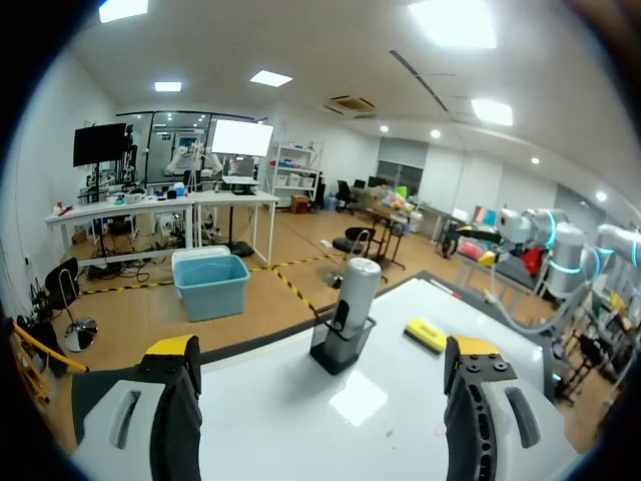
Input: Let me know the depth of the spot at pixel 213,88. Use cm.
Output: About 298.9 cm from the camera.
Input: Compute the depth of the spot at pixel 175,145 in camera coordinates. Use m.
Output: 3.891 m or so.
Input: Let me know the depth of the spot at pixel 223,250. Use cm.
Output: The camera is 171.0 cm from the spot at pixel 223,250.
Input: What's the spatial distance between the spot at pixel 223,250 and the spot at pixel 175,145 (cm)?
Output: 444.6 cm
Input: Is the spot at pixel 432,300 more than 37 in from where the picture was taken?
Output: No.
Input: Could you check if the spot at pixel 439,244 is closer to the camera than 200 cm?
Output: No.
